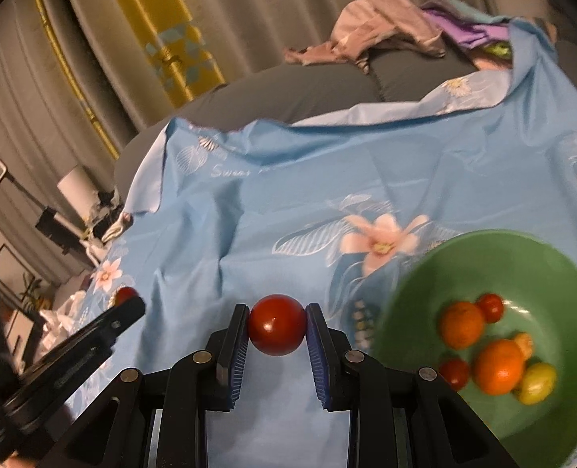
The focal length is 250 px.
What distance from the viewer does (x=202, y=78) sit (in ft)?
2.60

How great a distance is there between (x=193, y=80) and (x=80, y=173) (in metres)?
0.70

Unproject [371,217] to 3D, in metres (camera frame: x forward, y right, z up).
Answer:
(0.291, 0.102, 0.021)

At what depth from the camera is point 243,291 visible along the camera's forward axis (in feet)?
0.97

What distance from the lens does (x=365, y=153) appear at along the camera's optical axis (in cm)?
42.8

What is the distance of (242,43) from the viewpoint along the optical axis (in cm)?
70.2

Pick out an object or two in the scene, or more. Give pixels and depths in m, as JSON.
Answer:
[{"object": "green bowl", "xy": [430, 277], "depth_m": 0.166}, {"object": "grey sofa", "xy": [278, 90], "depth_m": 0.477}]

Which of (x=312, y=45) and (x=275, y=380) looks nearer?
(x=275, y=380)

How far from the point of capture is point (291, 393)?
0.19 metres

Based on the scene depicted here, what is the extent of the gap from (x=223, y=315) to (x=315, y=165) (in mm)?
325

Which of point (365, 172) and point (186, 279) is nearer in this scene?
point (186, 279)

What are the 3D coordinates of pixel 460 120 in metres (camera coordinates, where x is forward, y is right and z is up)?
(0.361, 0.340, 0.229)

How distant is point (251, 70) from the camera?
2.558ft

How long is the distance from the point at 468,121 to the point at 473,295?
0.36m

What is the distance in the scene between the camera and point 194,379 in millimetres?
60

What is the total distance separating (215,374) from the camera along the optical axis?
0.07 m

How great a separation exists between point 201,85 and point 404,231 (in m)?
0.93

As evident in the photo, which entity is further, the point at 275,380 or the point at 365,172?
the point at 365,172
